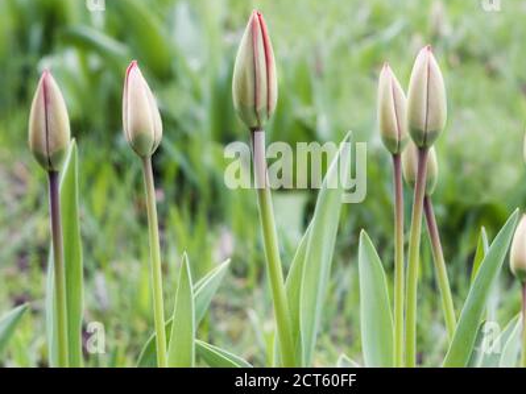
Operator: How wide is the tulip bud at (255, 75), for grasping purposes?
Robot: 2.0 cm.
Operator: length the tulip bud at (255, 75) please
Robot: 5.6 cm.
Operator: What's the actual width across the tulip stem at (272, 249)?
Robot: 0.7 cm.
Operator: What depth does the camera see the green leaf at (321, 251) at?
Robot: 92.3 cm.
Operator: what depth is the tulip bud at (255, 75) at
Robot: 79.5 cm.
